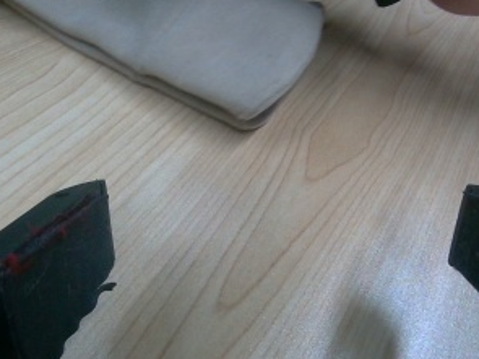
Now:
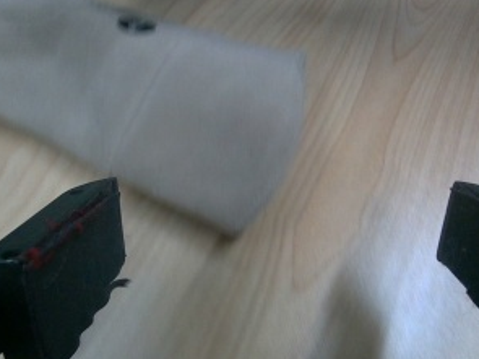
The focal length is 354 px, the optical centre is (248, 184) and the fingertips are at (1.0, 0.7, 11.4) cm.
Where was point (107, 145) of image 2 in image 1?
[145, 43]
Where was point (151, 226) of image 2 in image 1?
[175, 126]
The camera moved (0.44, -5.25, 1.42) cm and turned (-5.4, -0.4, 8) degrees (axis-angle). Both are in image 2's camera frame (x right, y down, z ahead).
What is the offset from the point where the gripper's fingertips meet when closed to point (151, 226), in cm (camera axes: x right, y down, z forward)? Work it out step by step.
In image 1: (175, 126)
Lens distortion: small
Without the rotation = (175, 126) rotated by (5.4, 0.4, -8) degrees = (166, 102)
Disparity in y = 102 - 226 = -124 px
Pixels from centre = 102 - 184 = -82 px
Depth = (focal length · move down - pixels from centre · move ahead) / disparity = (354 · (-5.25) - (-82) · 1.42) / (-124) = (-1858.5 - (-116.44)) / (-124) = -1742.06 / (-124) = 14.0 cm
Right of the camera = (x - centre x) · depth / focal length = (151 - 248) · 14.0 / 354 = -3.8 cm
Down from the camera = (y - centre y) · depth / focal length = (226 - 184) · 14.0 / 354 = 1.7 cm
Offset = (right, down, depth) - fingertips = (-3.8, 1.7, 14.0) - (1.0, 0.7, 11.4) = (-4.8, 1.0, 2.6) cm
Between the fingers? no
